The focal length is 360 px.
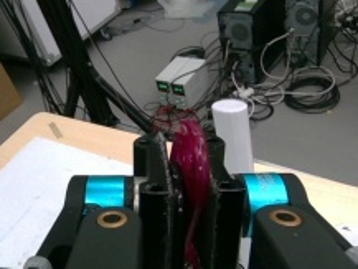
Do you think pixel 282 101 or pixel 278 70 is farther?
pixel 278 70

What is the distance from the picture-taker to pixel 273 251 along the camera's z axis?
6.5 centimetres

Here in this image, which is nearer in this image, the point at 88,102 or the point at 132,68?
the point at 88,102

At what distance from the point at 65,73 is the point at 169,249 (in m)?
2.29

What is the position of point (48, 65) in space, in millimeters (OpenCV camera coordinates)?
(-795, -423, 2127)

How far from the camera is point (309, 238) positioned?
67 mm

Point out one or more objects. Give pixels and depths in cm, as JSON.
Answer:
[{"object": "magenta tag", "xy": [193, 170], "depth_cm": 9.0}]

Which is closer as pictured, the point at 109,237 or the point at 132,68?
the point at 109,237

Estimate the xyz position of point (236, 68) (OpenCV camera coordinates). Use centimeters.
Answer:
(26.3, -30.6, 172.4)

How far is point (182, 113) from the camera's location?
5.507 feet

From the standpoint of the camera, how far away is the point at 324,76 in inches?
63.88

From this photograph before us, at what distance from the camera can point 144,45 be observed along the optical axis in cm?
229.9

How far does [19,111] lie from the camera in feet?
6.82

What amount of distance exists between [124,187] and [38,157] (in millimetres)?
595

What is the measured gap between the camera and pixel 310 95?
1565 millimetres

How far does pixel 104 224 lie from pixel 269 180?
4.2 centimetres

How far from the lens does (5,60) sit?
8.091 ft

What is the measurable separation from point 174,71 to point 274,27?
1.616 feet
